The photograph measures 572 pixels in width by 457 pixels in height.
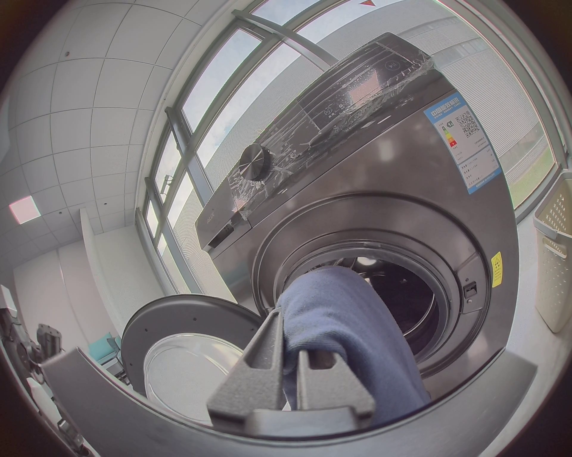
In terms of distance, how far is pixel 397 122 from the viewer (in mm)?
130

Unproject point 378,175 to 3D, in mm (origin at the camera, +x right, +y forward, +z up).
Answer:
(109, 161, 62)

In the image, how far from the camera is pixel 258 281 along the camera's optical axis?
32.8cm

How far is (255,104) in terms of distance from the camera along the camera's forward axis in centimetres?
102.7

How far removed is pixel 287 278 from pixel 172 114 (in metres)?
2.461

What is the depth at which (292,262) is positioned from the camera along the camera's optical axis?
0.269 metres

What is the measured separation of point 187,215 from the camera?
5.968ft

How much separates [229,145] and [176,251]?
1967 mm

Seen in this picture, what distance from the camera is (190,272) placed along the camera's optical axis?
219.4 cm

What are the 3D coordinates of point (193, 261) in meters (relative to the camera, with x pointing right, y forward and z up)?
(-1.392, 2.072, -0.504)

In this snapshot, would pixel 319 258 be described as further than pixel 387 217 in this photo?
Yes

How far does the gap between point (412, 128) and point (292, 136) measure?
15.2 cm

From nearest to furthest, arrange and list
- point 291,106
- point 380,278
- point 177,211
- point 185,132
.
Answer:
1. point 291,106
2. point 380,278
3. point 185,132
4. point 177,211

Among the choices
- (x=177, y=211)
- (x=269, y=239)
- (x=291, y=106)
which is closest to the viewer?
(x=291, y=106)

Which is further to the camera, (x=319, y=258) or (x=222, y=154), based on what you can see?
(x=222, y=154)

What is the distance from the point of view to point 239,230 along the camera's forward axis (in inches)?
11.80

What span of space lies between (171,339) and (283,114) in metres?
0.481

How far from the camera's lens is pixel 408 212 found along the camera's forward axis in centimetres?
15.8

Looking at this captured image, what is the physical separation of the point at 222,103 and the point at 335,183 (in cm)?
161.2

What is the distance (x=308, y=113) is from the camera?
0.576 ft

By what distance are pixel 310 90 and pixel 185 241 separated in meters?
2.464

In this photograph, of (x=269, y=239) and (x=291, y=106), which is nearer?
(x=291, y=106)

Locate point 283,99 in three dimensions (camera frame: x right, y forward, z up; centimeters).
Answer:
(-1.8, 91.2, 92.5)
